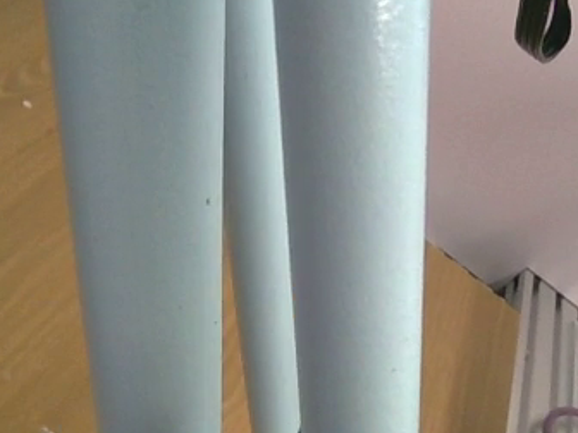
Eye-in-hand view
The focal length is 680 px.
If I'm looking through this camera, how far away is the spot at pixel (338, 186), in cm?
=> 6.2
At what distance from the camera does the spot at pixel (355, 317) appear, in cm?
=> 6.5
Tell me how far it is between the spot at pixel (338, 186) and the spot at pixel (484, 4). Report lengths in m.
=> 0.512
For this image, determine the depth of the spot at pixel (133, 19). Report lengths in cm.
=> 7.4
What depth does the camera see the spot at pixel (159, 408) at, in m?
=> 0.087
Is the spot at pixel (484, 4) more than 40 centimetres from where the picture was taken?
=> yes
